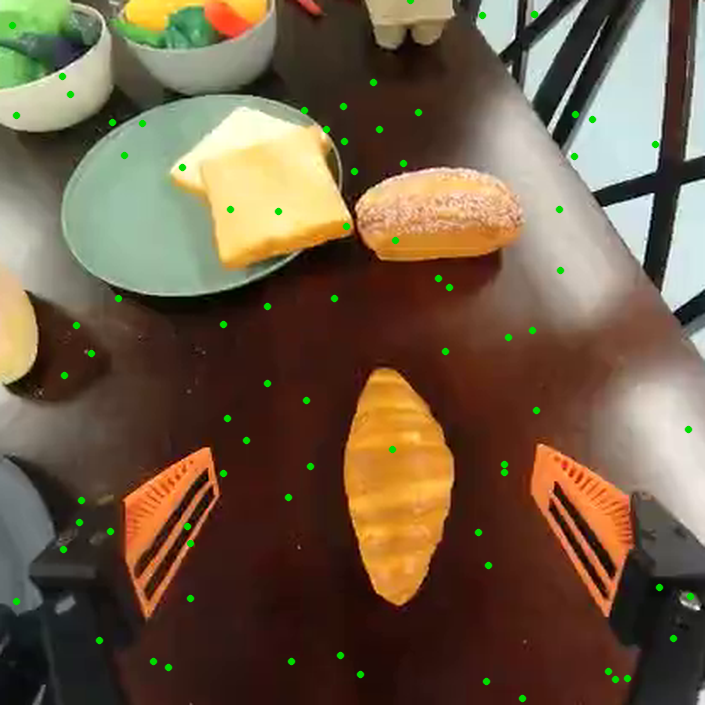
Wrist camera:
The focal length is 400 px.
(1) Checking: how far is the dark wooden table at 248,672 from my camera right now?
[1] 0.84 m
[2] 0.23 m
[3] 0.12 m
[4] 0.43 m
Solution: 2
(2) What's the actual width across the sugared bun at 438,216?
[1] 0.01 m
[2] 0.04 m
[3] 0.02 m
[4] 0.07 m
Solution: 4
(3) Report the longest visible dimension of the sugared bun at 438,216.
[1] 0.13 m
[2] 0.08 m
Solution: 1
